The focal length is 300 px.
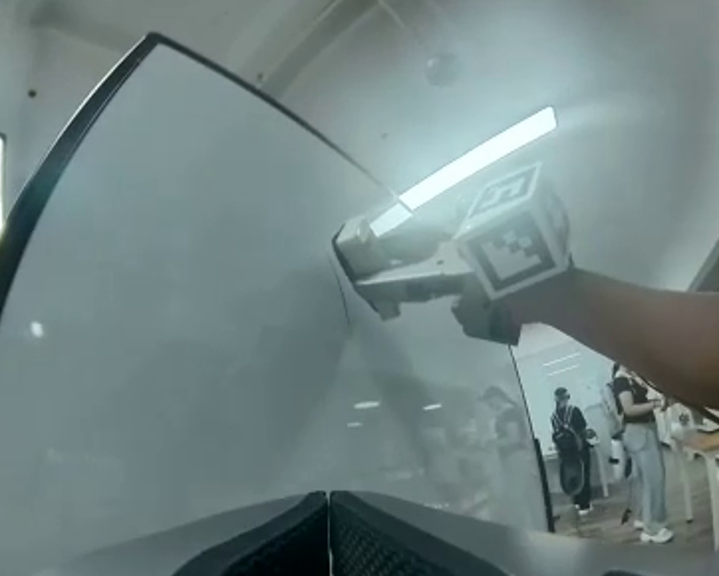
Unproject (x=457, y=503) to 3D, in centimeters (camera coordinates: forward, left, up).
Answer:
(36.9, -15.8, -31.3)

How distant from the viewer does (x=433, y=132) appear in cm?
278.8

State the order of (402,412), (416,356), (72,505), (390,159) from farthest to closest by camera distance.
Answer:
(390,159) → (416,356) → (402,412) → (72,505)

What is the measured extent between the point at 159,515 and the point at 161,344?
11.3cm

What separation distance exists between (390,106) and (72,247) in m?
2.941

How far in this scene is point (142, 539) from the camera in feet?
0.340

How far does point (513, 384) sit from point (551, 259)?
86.6 cm

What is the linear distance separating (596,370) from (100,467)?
17.840 ft

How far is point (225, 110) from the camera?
0.375 meters

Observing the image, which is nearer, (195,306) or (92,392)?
(92,392)

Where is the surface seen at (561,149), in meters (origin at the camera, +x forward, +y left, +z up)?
(2.681, -1.975, 1.406)

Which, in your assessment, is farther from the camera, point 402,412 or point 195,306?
point 402,412

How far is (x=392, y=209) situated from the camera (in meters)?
0.676

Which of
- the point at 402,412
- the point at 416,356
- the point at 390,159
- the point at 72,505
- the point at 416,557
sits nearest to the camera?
the point at 416,557

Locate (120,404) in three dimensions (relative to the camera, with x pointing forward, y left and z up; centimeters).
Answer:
(13.6, 14.4, -6.5)

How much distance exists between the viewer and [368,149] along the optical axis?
2.945 metres

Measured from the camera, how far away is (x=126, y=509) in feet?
0.352

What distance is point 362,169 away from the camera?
656 mm

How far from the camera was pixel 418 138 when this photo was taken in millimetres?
2851

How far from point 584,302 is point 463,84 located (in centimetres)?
287.1

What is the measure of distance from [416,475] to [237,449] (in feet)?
0.793

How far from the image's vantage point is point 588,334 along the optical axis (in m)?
0.237

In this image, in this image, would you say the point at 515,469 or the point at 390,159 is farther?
the point at 390,159
